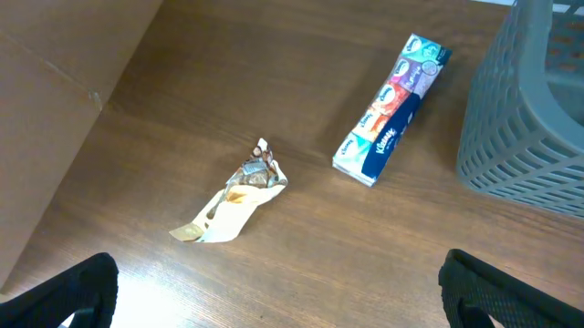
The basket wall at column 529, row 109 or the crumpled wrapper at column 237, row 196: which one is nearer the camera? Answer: basket wall
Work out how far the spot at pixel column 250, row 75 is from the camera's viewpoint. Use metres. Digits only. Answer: 0.595
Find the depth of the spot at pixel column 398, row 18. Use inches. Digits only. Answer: 23.3
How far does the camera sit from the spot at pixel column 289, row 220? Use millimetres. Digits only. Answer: 493
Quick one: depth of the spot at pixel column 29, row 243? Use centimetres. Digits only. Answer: 54.1
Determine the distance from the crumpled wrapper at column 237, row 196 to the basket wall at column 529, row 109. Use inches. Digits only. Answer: 14.5
